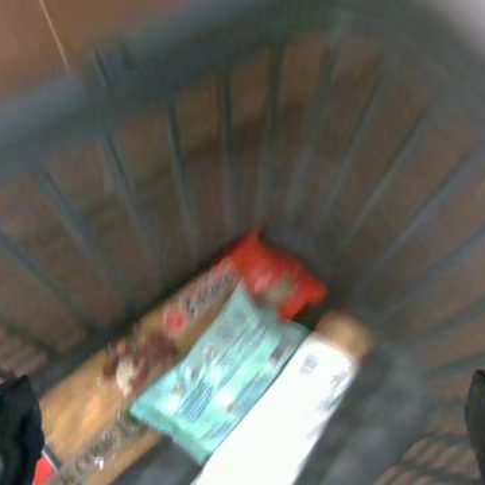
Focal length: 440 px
The straight-line distance between the gripper tips and the teal packet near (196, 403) is 10.4 inches.
